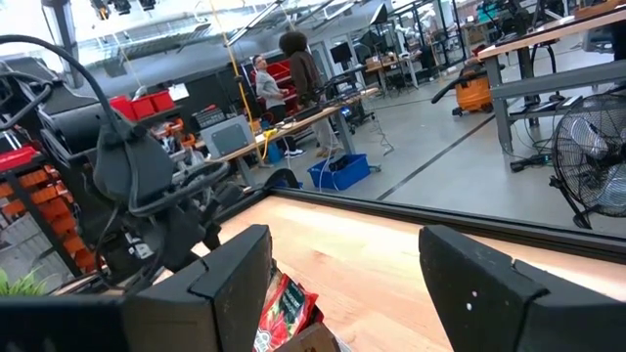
depth from camera for pixel (90, 18)
Use metres. -> Somewhere near 4.0 m.
In this picture, how far from the camera is pixel (378, 110) in metres? -> 5.4 m.
Estimate depth: pixel (14, 255). Use metres. -> It's roughly 2.3 m from the lens.
Given pixel (428, 154) and pixel (186, 159), return the one farther from the camera. -> Pixel (428, 154), by depth.
What's the length of the vector from pixel (492, 229) to pixel (378, 110) in metres? -> 5.2 m
State how much farther from the camera pixel (66, 220) is than pixel (492, 229). Use metres. -> Depth difference is 1.9 m.
Distance of pixel (66, 220) relative to pixel (90, 18) in metres? -> About 3.0 m apart.
